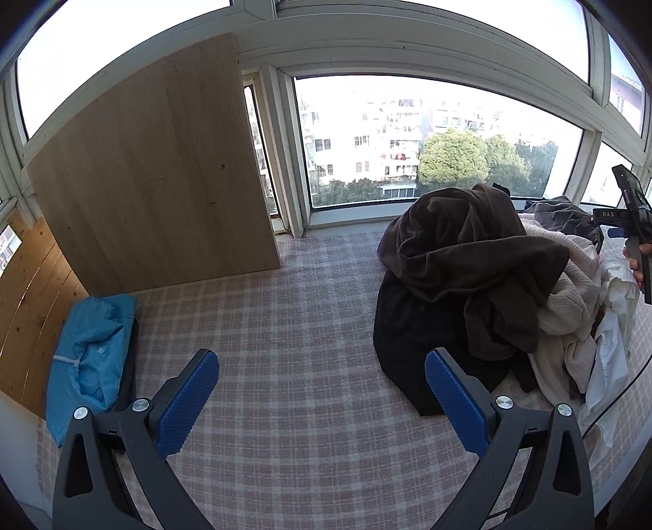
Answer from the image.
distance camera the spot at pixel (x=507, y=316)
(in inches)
around 9.6 inches
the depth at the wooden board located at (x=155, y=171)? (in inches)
around 11.7 inches
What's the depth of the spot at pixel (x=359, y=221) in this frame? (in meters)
around 0.504 meters
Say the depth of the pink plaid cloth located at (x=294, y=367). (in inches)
around 12.7 inches
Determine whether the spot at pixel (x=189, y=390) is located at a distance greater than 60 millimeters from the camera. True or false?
true
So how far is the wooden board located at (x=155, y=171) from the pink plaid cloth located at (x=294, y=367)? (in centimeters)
around 35.8 centimeters
